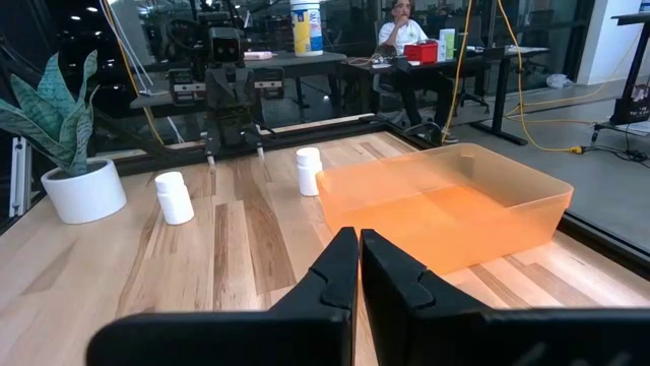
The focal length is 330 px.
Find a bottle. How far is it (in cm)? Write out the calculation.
Location: (175, 201)
Edges: (167, 173), (180, 222)
Size in the image = sqrt((180 - 167)^2 + (222 - 173)^2) = 51 px
Physical size: about 7.5 cm
Distance = focal length * physical size / size in the image = 330 * 7.5 / 51 = 48.5 cm
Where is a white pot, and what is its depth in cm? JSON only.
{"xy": [86, 196], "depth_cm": 50.0}
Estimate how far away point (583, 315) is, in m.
0.035
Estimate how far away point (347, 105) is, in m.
3.310
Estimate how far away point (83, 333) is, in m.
0.313
